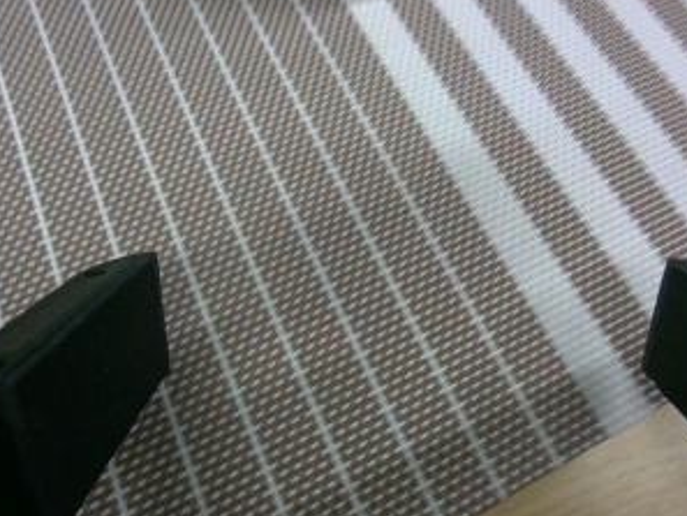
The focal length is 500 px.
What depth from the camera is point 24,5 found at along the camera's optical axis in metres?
0.136

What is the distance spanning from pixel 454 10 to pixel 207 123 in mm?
75

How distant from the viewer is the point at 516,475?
0.096m

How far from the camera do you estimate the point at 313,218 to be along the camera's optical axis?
0.115 metres

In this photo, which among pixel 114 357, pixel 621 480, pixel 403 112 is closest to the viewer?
pixel 114 357

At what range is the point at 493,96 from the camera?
12.8 cm

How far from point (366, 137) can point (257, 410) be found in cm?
6.8

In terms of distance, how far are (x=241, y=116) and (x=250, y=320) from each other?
0.051 meters

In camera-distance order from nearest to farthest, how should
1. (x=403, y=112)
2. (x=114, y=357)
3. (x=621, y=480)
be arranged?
1. (x=114, y=357)
2. (x=621, y=480)
3. (x=403, y=112)

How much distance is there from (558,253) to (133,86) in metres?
0.111

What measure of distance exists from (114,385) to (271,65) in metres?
0.090

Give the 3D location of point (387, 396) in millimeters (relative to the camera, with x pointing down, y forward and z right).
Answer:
(28, 101, 9)

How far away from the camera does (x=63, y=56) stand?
130mm

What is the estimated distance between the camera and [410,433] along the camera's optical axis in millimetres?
99

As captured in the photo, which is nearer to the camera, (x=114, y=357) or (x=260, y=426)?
(x=114, y=357)

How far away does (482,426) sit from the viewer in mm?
99

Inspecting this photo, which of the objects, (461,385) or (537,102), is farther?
(537,102)

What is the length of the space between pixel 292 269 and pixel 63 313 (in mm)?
52

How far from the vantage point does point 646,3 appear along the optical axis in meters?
0.140

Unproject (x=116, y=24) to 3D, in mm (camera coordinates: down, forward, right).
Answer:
(-62, 134, -60)

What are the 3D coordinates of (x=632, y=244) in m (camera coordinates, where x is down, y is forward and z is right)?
(-0.003, 0.114, 0.067)

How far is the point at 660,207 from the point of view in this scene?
0.117 metres
